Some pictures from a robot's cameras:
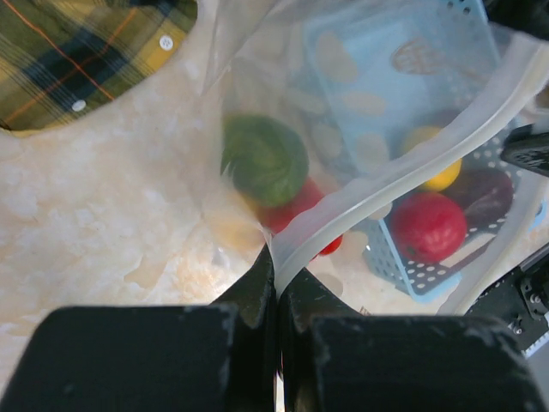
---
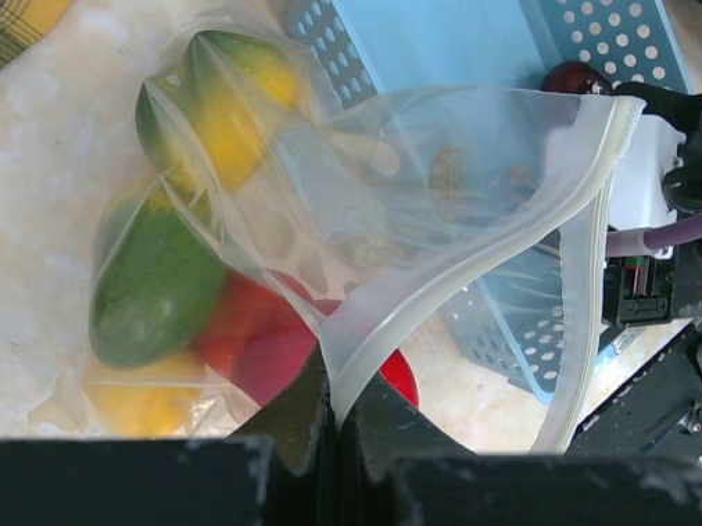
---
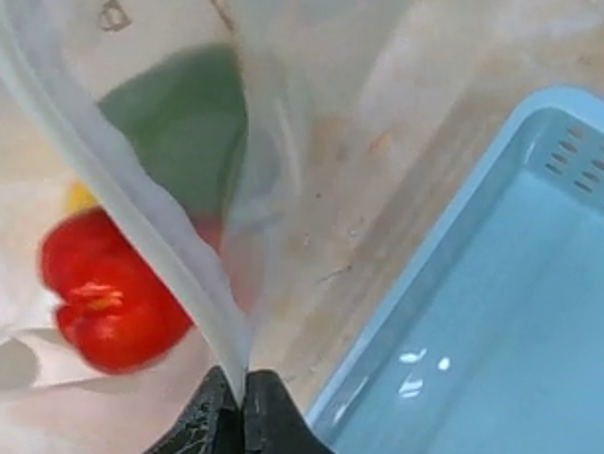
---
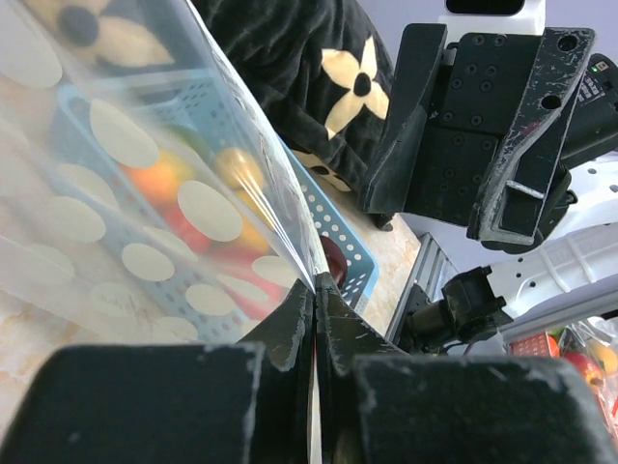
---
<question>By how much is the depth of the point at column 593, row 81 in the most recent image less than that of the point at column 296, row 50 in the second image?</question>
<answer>10.9 centimetres.</answer>
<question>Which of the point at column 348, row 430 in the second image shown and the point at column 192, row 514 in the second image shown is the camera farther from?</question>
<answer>The point at column 348, row 430 in the second image shown.</answer>
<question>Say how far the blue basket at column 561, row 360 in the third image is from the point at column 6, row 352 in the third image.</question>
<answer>About 27.9 centimetres.</answer>
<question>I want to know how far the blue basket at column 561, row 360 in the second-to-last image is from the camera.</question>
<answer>About 35.8 centimetres.</answer>
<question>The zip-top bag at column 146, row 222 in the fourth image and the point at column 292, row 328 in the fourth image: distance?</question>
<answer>About 11.4 centimetres.</answer>
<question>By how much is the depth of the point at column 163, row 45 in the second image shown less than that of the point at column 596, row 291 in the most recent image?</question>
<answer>38.7 centimetres.</answer>
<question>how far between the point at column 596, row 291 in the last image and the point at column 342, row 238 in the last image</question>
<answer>About 56.2 centimetres.</answer>
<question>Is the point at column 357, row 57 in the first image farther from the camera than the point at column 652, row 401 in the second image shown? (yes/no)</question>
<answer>No.</answer>
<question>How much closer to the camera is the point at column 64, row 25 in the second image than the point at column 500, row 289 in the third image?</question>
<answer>7.5 centimetres.</answer>
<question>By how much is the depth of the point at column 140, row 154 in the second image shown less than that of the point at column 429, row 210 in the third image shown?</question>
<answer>7.1 centimetres.</answer>
